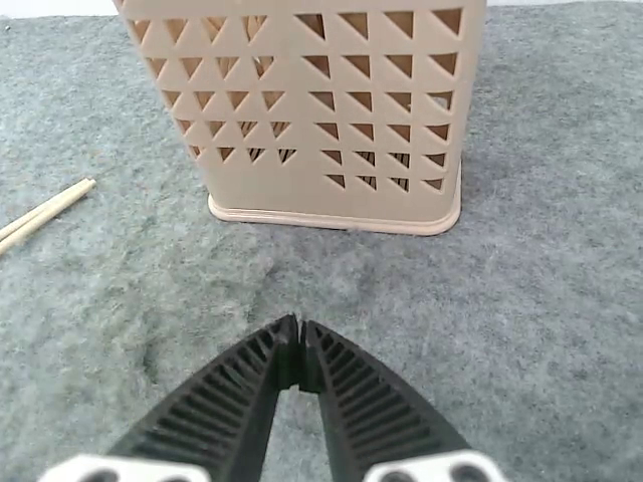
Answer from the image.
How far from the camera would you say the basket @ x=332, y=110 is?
188 mm.
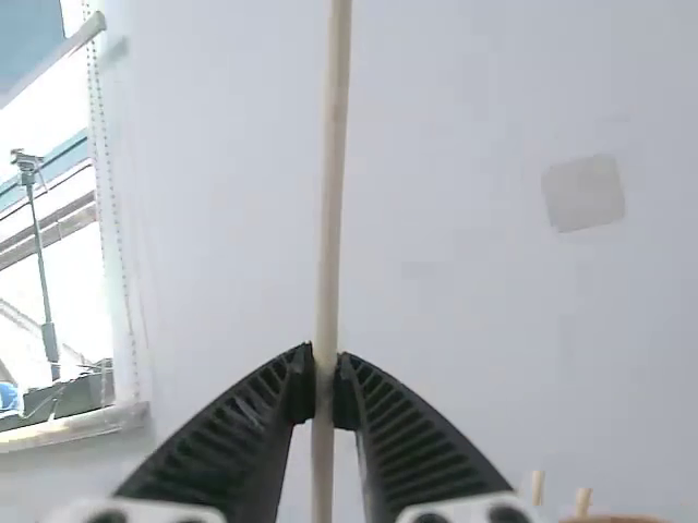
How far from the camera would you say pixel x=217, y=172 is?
634 mm.
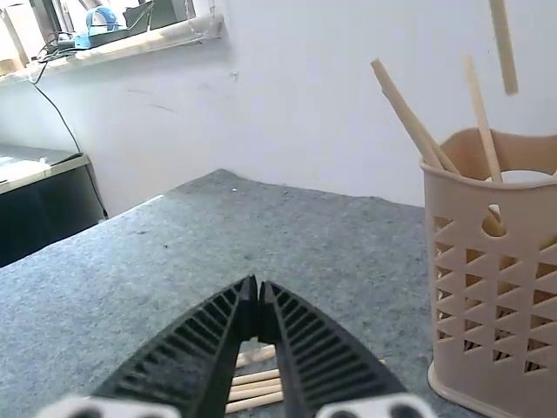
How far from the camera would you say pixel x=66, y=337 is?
369 mm.
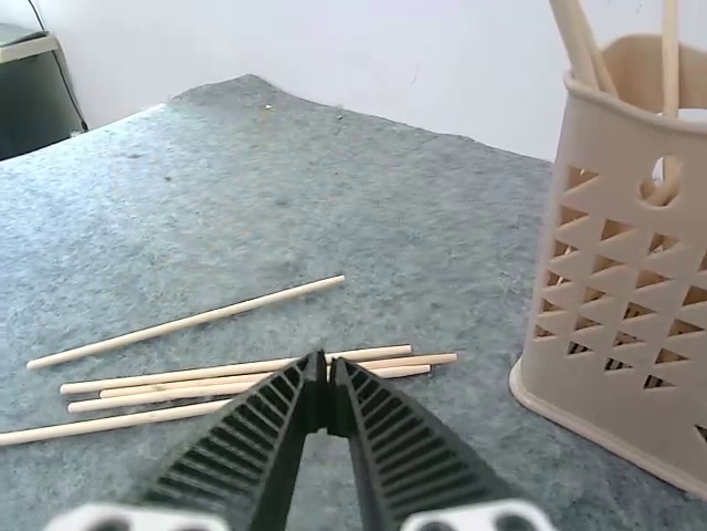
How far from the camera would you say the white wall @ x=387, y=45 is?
554 mm.
